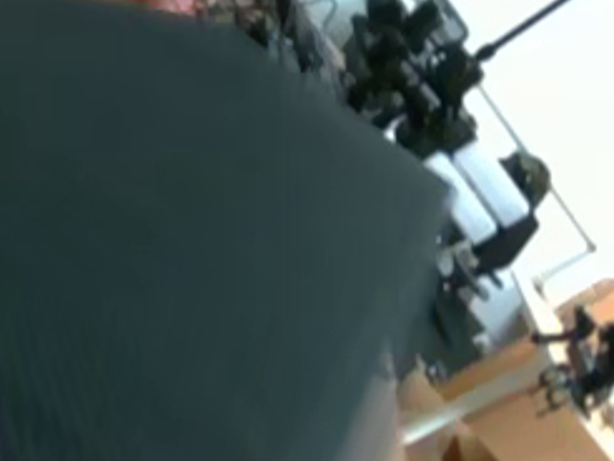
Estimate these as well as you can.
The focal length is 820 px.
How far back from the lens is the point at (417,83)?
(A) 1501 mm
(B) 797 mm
(A) 1501 mm
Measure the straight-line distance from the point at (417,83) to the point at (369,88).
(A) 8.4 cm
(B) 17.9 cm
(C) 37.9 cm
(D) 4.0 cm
(A) 8.4 cm
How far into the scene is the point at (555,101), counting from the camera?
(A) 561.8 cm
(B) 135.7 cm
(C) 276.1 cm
(C) 276.1 cm
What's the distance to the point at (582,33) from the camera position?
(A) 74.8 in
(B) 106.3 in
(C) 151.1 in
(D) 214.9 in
(B) 106.3 in
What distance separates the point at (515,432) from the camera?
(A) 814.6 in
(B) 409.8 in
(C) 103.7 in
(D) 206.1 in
(C) 103.7 in
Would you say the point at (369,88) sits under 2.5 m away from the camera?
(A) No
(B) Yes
(B) Yes
